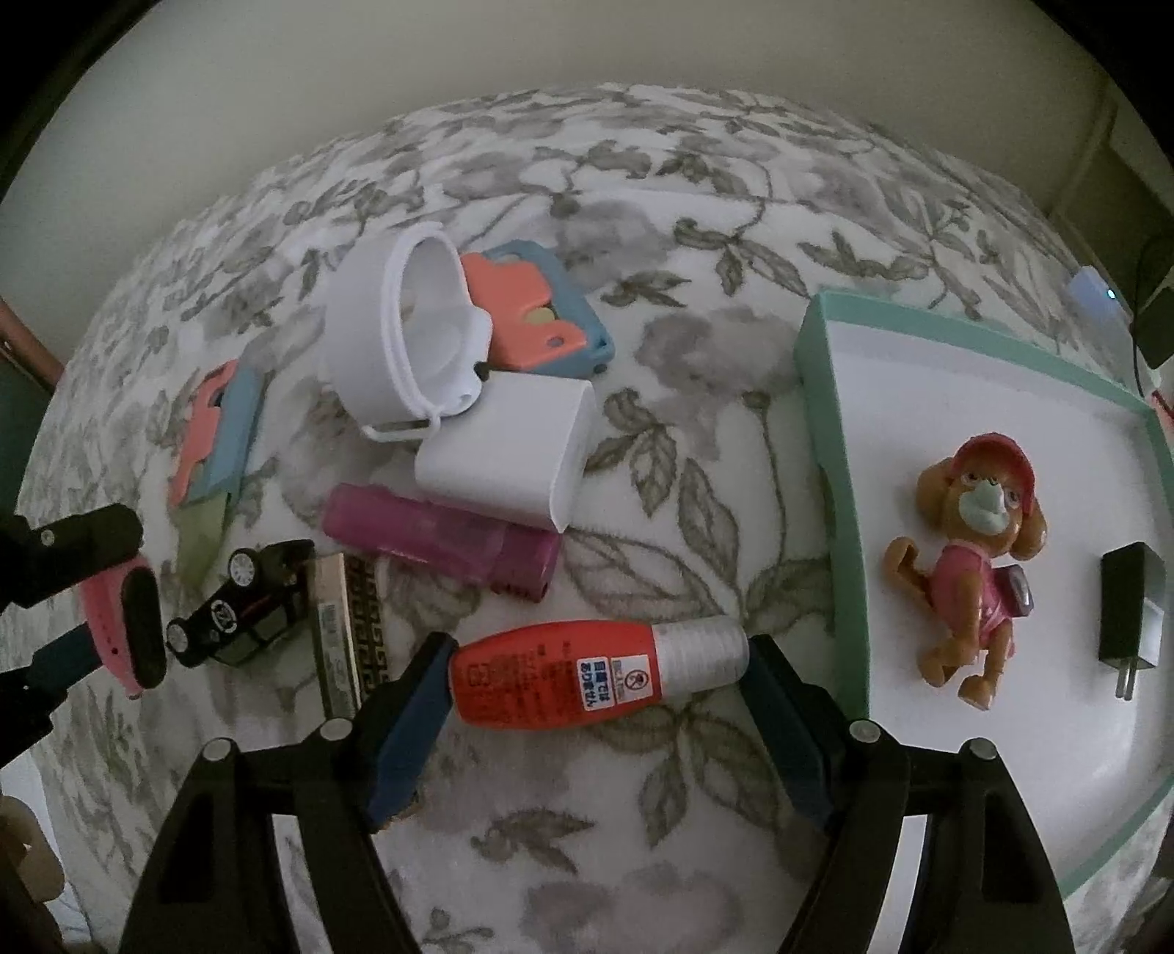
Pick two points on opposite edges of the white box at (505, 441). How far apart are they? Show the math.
True size ≈ 4.2 cm
Edges: (486, 515), (523, 373)
Size in pixels = √((523 - 486)² + (515 - 373)²) = 147 px
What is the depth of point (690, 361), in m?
0.154
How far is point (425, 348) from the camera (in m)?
0.119
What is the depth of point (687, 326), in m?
0.159
